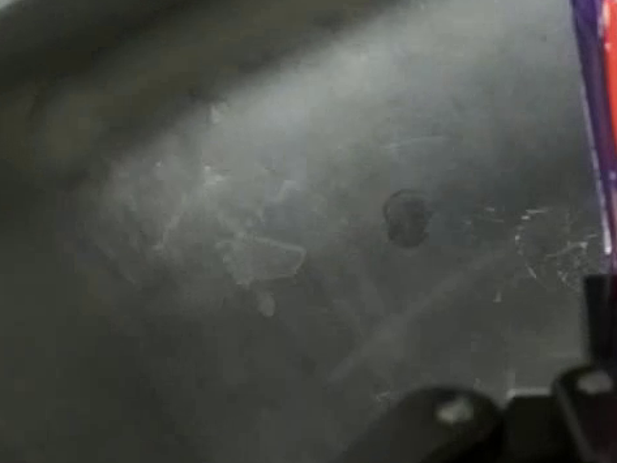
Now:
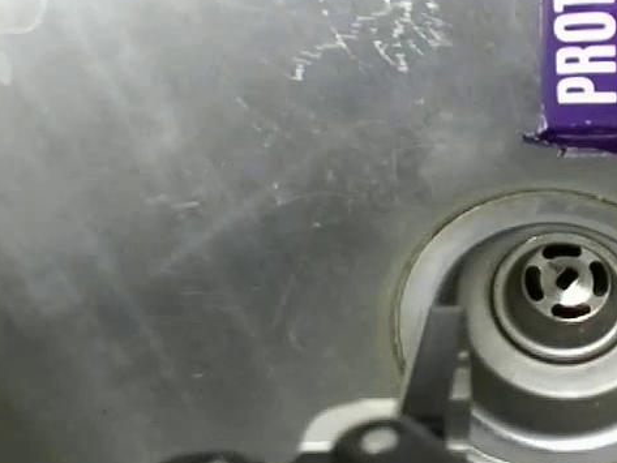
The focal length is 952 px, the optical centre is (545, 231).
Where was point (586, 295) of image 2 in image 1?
out of view
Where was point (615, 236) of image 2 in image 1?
out of view
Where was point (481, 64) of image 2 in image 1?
out of view
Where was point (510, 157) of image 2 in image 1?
out of view
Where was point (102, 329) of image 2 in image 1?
out of view
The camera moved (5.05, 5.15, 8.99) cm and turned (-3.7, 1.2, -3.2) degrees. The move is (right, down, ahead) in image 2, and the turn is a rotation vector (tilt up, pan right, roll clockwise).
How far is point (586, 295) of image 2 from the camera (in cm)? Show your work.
Match in image 1: out of view, so can't triangulate
Depth by eye ≈ 35.6 cm
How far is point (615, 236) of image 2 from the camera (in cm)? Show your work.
Match in image 1: out of view, so can't triangulate
Depth by eye ≈ 32.5 cm
